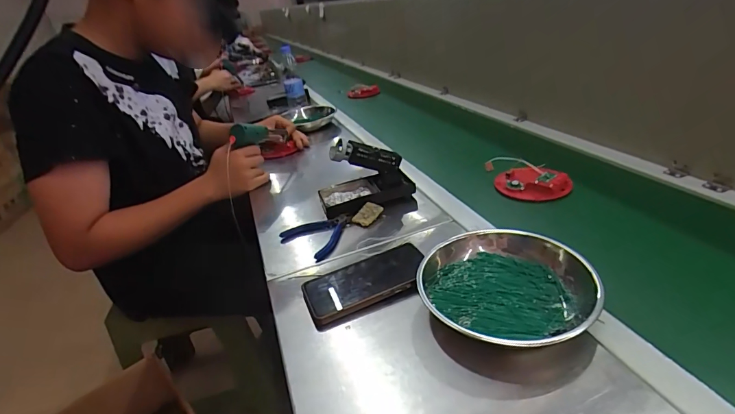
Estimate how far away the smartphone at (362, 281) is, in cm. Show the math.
Edges: (307, 308), (423, 256)
True size across the line of sight ≈ 16.4 cm
Size in the image = √((423 - 307)² + (308 - 256)²) = 127 px
Focal length ≈ 390 px
Distance = focal length × true size / size in the image = 390 × 16.4 / 127 = 50.4 cm
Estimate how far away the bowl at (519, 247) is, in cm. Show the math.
Edges: (418, 269), (603, 307)
True size across the line of sight ≈ 21.8 cm
Size in the image = √((603 - 418)² + (307 - 269)²) = 189 px
Distance = focal length × true size / size in the image = 390 × 21.8 / 189 = 45.0 cm
